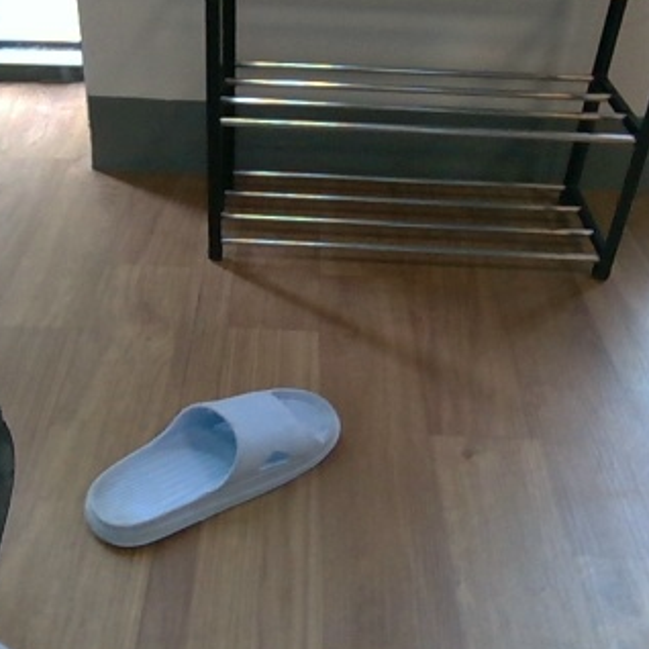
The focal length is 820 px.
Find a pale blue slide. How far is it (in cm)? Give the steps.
Location: (229, 450)
Edges: (85, 512), (330, 404)
Span in pixels = sqrt((330 - 85)^2 + (512 - 404)^2) = 268 px
True span: about 24.3 cm
Distance = focal length * true span / span in pixels = 820 * 24.3 / 268 = 74.4 cm
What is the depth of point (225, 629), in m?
0.624
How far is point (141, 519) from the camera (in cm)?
68.7
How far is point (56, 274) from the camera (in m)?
1.010
